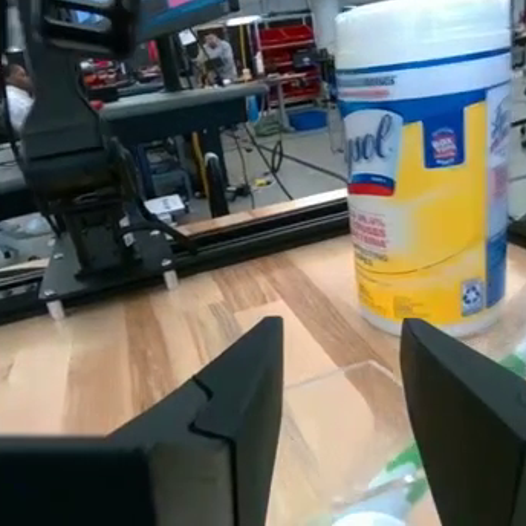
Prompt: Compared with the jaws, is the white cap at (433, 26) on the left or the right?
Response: right

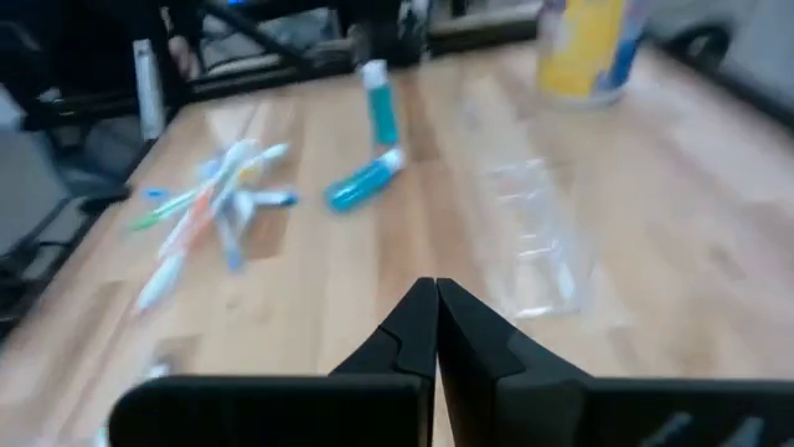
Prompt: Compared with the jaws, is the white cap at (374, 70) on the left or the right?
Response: left

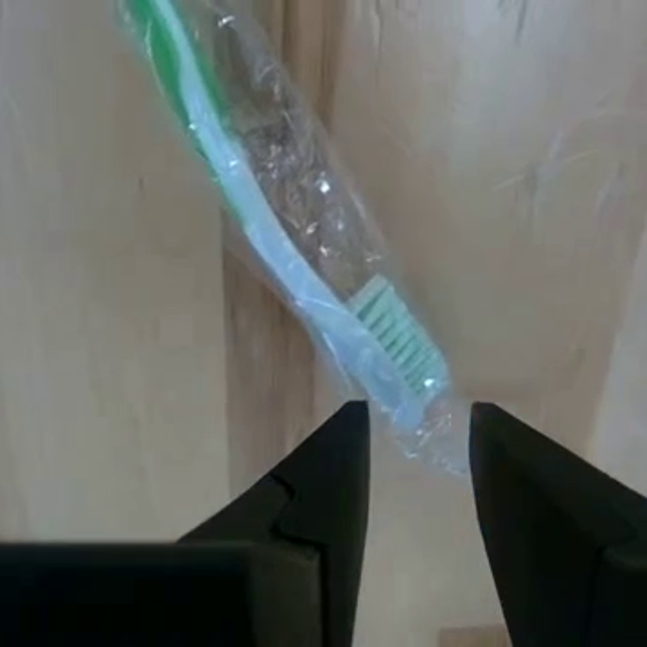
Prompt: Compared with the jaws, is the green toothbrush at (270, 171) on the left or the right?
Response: left

